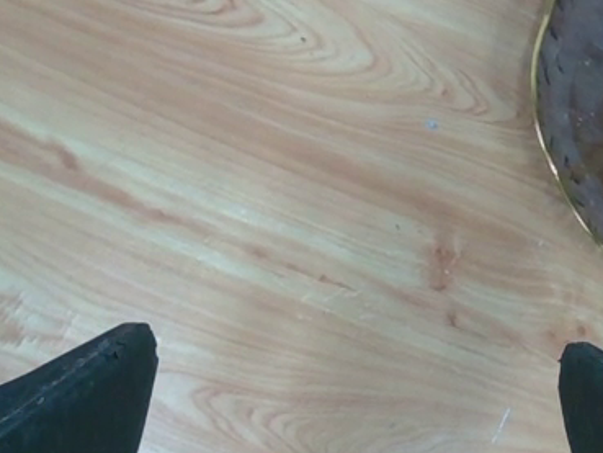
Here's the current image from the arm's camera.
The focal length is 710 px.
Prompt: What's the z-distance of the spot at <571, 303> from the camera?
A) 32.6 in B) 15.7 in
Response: B)

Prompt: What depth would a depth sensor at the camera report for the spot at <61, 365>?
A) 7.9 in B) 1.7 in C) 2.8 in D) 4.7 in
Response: D)

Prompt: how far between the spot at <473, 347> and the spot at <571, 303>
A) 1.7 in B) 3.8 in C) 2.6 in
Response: C)

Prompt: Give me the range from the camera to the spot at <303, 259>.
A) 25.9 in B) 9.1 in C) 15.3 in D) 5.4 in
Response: C)

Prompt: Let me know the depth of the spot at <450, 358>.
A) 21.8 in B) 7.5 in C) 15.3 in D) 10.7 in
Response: C)

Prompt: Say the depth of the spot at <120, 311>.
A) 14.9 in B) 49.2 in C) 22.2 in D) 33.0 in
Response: A)

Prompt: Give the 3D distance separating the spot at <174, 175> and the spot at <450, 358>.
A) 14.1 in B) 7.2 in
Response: B)

